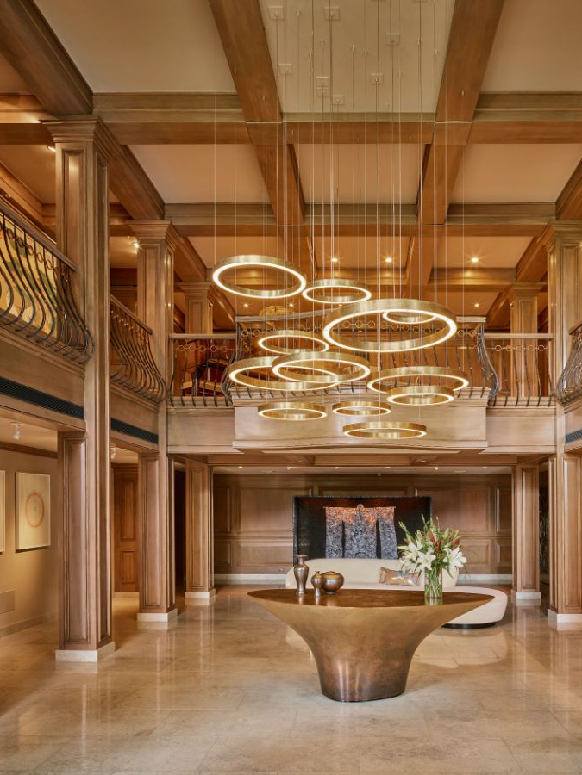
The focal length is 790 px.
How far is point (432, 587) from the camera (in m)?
6.770
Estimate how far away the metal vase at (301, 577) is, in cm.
706.6
